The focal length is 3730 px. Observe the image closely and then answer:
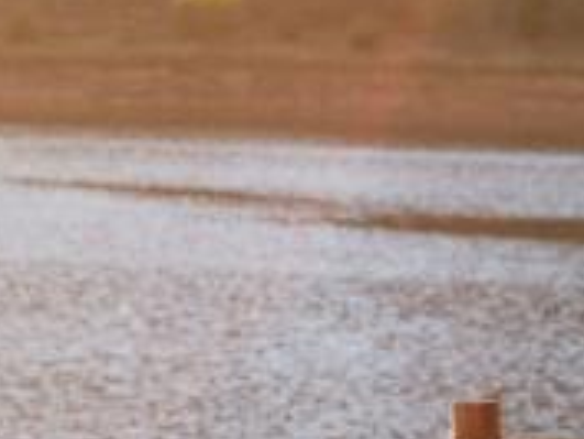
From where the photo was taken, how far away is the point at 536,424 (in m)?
27.3

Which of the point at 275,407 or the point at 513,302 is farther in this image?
the point at 513,302

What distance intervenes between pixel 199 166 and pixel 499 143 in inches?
518

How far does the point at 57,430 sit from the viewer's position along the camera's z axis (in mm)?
27989

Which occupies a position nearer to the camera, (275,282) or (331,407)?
(331,407)

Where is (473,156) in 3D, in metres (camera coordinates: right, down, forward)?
(3.44, -1.19, 70.86)

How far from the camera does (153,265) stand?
44.3 m

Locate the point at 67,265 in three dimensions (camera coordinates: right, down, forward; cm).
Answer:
(-264, 54, 4435)

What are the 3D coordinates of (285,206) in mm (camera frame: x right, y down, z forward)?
(-96, -193, 54774)

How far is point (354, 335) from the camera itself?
115ft

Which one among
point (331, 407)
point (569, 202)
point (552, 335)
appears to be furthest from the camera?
point (569, 202)

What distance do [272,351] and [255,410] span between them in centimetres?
485

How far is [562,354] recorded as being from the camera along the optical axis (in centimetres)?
3241

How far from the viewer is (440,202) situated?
55.8 meters

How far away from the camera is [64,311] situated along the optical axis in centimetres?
3853

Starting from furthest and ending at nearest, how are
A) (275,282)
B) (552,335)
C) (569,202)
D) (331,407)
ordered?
1. (569,202)
2. (275,282)
3. (552,335)
4. (331,407)

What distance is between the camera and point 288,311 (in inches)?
1486

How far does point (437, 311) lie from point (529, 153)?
34982mm

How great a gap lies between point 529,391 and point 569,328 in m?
5.42

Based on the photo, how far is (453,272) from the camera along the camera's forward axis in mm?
42430

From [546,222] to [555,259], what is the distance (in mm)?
6696

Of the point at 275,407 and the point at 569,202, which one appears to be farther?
the point at 569,202

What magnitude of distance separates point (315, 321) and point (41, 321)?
289 cm
